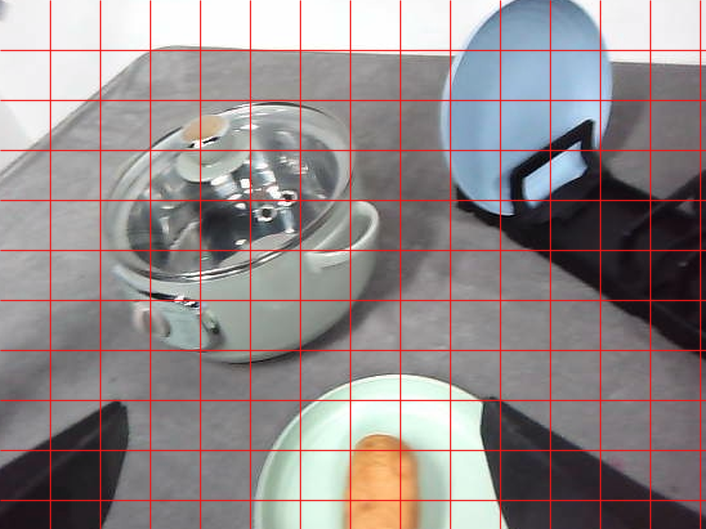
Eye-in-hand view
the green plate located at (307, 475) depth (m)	0.461
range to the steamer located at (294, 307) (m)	0.490
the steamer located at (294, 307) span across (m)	0.223
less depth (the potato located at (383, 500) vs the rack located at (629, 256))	potato
